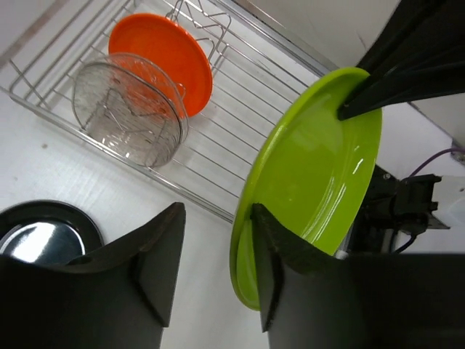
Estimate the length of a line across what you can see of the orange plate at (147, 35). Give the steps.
Physical size ≈ 13.9 cm
Edge pixels: (121, 20), (211, 91)
Apparent size = √((211 - 121)² + (91 - 20)²) = 115 px
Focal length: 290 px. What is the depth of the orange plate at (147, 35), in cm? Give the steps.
Depth = focal length · physical size / apparent size = 290 · 13.9 / 115 = 35.1 cm
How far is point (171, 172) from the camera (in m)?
0.45
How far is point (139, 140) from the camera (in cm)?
37.4
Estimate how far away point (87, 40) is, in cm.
44.2
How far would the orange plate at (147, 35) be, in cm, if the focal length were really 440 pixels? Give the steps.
Depth = focal length · physical size / apparent size = 440 · 13.9 / 115 = 53.2 cm
